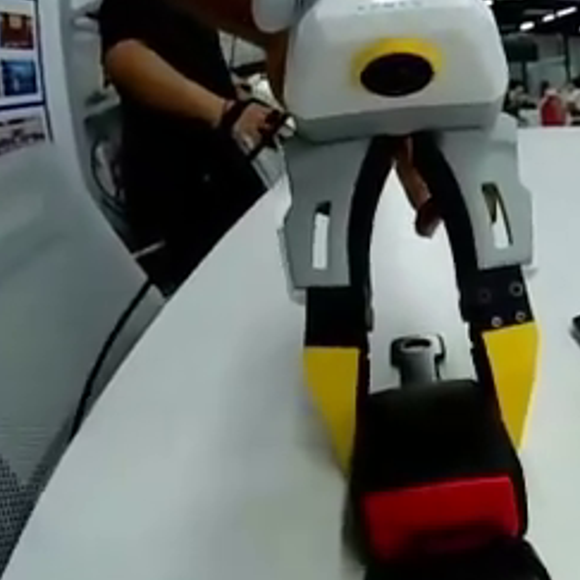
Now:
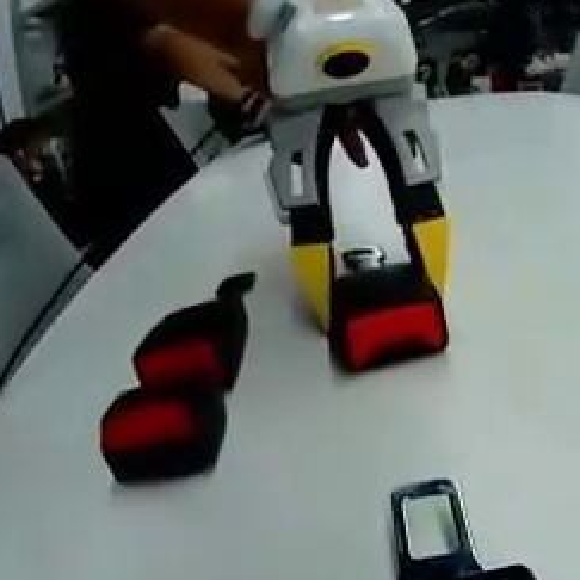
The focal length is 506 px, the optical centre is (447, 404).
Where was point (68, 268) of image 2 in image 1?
[133, 287]
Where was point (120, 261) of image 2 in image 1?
[199, 288]
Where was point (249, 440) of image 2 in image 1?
out of view
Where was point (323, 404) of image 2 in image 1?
out of view
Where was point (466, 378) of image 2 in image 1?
out of view
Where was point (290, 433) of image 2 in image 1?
out of view
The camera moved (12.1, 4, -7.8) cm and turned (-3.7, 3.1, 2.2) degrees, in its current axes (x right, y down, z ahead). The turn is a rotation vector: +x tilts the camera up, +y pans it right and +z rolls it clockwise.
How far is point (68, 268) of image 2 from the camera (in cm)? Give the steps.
Same point in image 1: (133, 287)
Lens distortion: too large to triangulate
Depth ≈ 42.8 cm
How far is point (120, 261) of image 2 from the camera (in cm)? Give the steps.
Same point in image 1: (199, 288)
Lens distortion: too large to triangulate
Depth ≈ 47.9 cm
